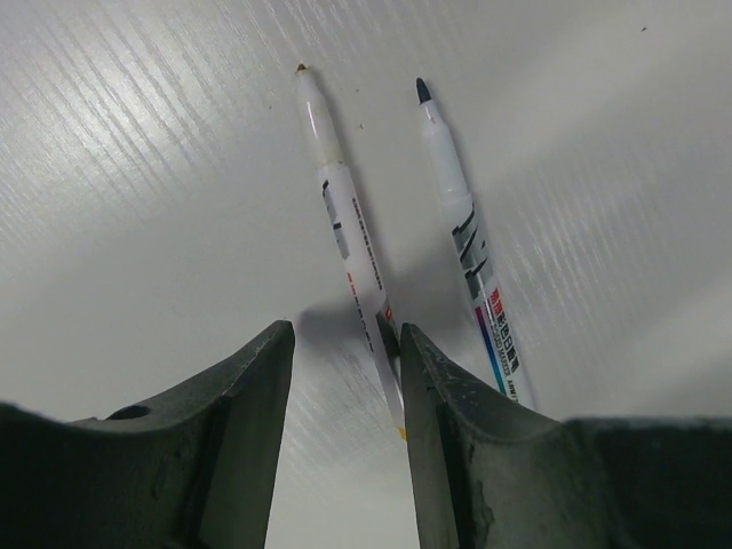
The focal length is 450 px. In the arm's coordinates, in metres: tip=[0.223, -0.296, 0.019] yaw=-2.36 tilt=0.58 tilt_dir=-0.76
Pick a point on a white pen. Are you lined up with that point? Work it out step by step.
White pen: at (455, 197)
Going straight down, the gripper lands at: (368, 334)
Offset right in the picture ≈ 0.027 m
Offset up in the picture ≈ 0.045 m
Picture right, in the arm's axes = (cos(yaw), sin(yaw)) = (cos(-2.36), sin(-2.36)) = (-0.710, -0.704)
Picture up, in the arm's axes = (-sin(yaw), cos(yaw)) = (0.704, -0.710)
Move = offset right × picture right + offset up × picture up = 0.027 × (-0.710, -0.704) + 0.045 × (0.704, -0.710) = (0.013, -0.051) m
Goal = tip + move = (0.223, -0.296) + (0.013, -0.051) = (0.236, -0.347) m
Distance to move = √(0.013² + (-0.051)²) = 0.053 m
Lined up (within 0.02 m)? 0.053 ≥ 0.02, so no
